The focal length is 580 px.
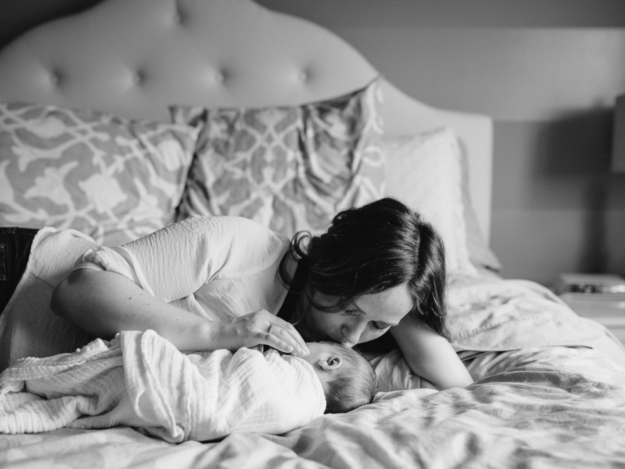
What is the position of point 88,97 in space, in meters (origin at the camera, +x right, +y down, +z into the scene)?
(-0.84, -0.51, 2.16)

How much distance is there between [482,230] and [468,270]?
58 cm

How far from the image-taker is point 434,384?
3.95 ft

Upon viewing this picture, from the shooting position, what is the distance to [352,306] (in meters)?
1.12

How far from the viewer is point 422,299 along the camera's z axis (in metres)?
1.17

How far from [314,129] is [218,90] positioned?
0.61 m

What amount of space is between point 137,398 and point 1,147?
1.09 m

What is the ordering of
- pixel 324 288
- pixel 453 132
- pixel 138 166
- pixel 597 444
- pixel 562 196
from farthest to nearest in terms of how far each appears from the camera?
pixel 562 196 → pixel 453 132 → pixel 138 166 → pixel 324 288 → pixel 597 444

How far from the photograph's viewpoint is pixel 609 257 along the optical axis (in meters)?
2.44

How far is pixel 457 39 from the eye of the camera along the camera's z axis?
234 cm

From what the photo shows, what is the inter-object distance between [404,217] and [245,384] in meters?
0.48

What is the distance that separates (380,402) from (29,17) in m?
2.07

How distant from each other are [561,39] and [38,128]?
6.55 feet

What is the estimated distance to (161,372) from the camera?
0.83 metres

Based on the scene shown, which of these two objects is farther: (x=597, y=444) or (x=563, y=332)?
(x=563, y=332)

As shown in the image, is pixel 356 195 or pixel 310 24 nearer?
pixel 356 195

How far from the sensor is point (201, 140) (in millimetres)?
1806

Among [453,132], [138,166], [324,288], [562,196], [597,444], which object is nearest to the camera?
[597,444]

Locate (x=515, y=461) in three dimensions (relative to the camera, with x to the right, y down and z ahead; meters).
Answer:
(0.26, 0.29, 0.74)

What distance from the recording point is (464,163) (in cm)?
208

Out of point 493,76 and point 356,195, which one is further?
point 493,76

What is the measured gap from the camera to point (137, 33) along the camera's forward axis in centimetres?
218

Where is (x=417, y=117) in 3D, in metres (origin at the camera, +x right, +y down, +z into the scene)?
(0.42, -0.46, 2.26)
